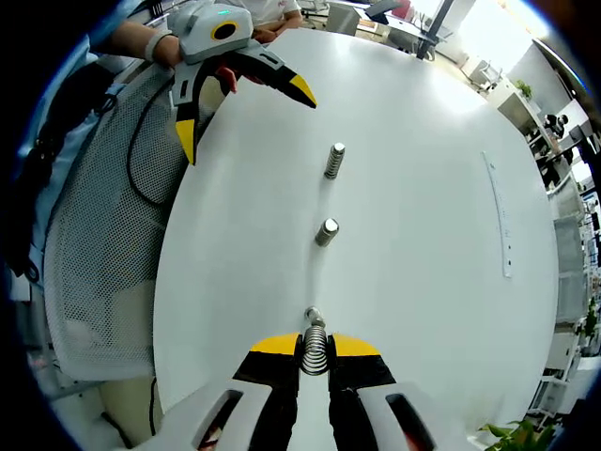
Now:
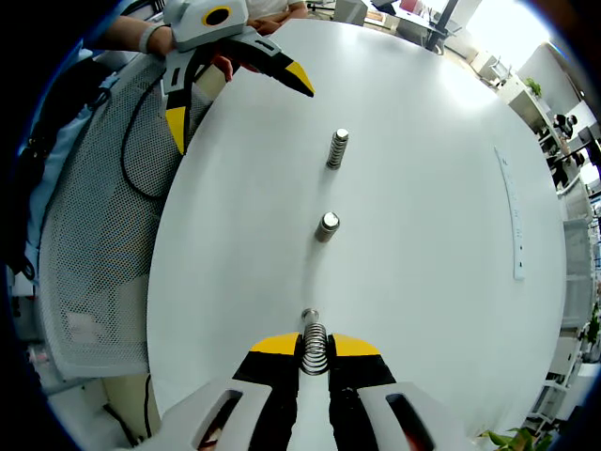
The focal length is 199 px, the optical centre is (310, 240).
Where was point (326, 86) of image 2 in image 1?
[324, 97]
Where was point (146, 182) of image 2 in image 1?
[152, 190]
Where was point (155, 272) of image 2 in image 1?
[162, 277]
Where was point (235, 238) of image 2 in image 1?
[240, 243]
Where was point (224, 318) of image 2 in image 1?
[231, 319]
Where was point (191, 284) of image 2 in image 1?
[198, 287]
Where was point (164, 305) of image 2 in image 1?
[171, 308]
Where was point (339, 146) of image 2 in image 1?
[336, 158]
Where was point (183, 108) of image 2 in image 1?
[192, 121]
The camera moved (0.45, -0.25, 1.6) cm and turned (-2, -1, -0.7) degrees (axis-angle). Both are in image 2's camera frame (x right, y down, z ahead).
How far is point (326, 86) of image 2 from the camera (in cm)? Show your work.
Match in image 1: (324, 97)
Lens distortion: too large to triangulate
Estimated depth ≈ 25.1 cm
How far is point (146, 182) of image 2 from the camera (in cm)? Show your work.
Match in image 1: (152, 190)
Lens distortion: too large to triangulate
Estimated depth ≈ 19.7 cm
